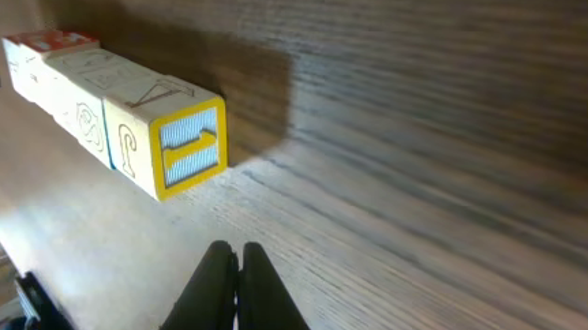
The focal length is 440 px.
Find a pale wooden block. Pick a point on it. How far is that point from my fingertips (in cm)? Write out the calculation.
Where the fingertips would meet: at (232, 263), depth ≈ 9.5 cm
Pale wooden block: at (163, 113), depth ≈ 13.8 cm
Ahead = object depth − fingertip depth = 13.8 − 9.5 = 4.3 cm
Right of the fingertips ≈ -2.2 cm
Down from the fingertips ≈ -3.1 cm
Total distance = √(ahead² + right² + down²) = √(4.3² + (-2.2)² + (-3.1)²) = 5.7 cm
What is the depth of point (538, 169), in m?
0.083
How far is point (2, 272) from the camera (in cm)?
221.0
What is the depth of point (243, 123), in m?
0.148
